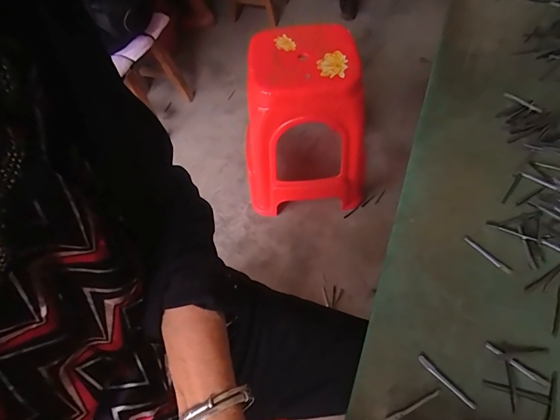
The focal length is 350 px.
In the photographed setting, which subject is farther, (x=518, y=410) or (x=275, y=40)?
(x=275, y=40)

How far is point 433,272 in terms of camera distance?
0.446 m

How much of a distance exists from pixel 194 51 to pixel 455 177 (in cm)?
159.1

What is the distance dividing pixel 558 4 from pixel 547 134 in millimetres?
390

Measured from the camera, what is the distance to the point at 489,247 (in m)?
0.465

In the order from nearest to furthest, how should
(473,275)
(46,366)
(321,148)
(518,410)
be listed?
1. (46,366)
2. (518,410)
3. (473,275)
4. (321,148)

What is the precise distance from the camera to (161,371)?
0.341m

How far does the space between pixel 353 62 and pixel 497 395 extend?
851 mm

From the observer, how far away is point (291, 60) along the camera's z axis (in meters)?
0.999

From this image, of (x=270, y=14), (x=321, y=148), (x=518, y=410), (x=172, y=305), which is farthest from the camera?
(x=270, y=14)

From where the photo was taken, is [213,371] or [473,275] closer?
[213,371]

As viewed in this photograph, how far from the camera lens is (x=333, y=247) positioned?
115.7 cm

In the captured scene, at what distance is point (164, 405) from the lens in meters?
0.334

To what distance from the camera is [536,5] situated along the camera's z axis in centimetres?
74.9

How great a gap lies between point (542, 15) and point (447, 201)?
0.538 m

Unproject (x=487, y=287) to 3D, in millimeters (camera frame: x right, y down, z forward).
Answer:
(258, 97, 435)

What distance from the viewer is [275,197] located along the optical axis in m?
1.167

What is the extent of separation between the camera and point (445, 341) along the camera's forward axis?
40.1 cm

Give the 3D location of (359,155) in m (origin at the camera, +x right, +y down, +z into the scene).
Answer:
(0.253, -0.174, 1.112)

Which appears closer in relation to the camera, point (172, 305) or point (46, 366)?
point (46, 366)

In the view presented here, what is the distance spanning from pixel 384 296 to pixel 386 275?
0.030m

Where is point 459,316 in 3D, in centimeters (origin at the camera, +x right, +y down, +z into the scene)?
(21.4, 12.7, 41.6)

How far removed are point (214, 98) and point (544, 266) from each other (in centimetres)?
145.1
